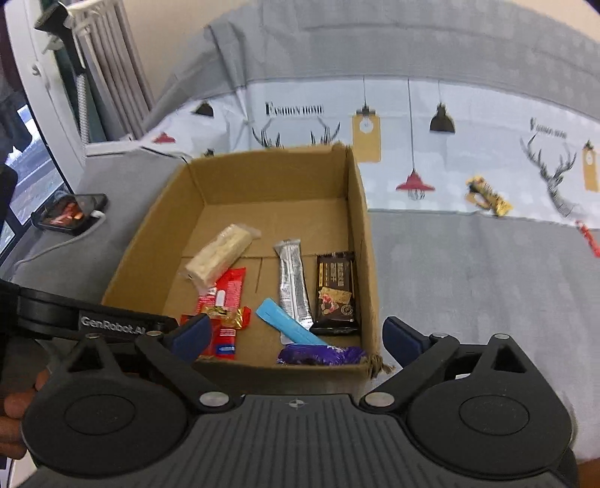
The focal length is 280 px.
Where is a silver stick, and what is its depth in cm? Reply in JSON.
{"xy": [294, 285], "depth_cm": 35.0}
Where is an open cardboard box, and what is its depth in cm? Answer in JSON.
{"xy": [362, 225], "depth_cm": 29.1}
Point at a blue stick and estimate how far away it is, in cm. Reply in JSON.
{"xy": [287, 325], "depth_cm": 30.7}
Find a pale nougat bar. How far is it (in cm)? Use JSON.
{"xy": [219, 257], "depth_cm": 36.8}
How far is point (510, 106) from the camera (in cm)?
42.0
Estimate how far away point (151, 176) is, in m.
0.396
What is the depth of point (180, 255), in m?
0.415
